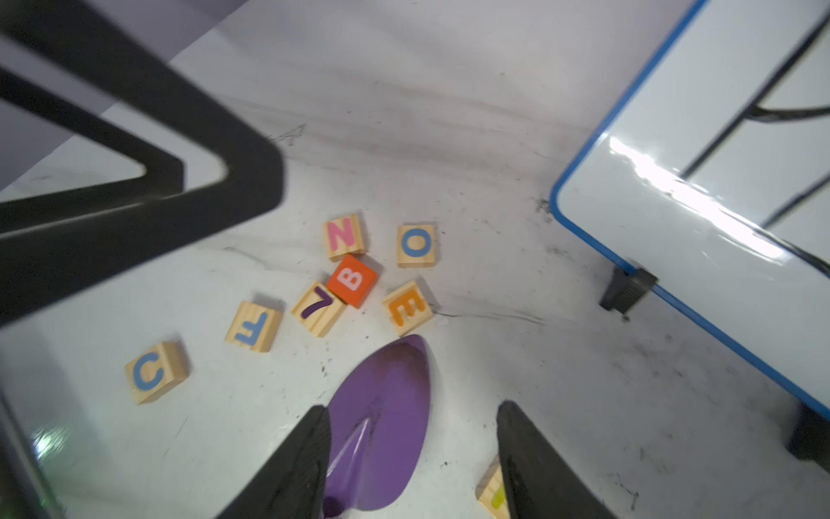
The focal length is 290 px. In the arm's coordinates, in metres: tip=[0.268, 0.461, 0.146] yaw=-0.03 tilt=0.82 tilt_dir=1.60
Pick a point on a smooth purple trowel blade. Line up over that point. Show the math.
Smooth purple trowel blade: at (385, 382)
Going straight down, the gripper lands at: (420, 396)
Error right in the image ≈ -0.024 m
Error up in the image ≈ 0.007 m
Image right, in the arm's axes = (cos(yaw), sin(yaw)) = (cos(-0.03), sin(-0.03)) = (1.000, -0.030)
Image up, in the arm's axes = (-sin(yaw), cos(yaw)) = (0.030, 1.000)
Move = error right * image right + error up * image up = -0.024 * (1.000, -0.030) + 0.007 * (0.030, 1.000) = (-0.024, 0.008) m
New position = tip + move = (0.268, 0.461) + (-0.024, 0.008) = (0.244, 0.469) m
Distance to move = sqrt((-0.024)^2 + 0.008^2) = 0.025 m
Lined up already (within 0.02 m)? 0.025 >= 0.02, so no
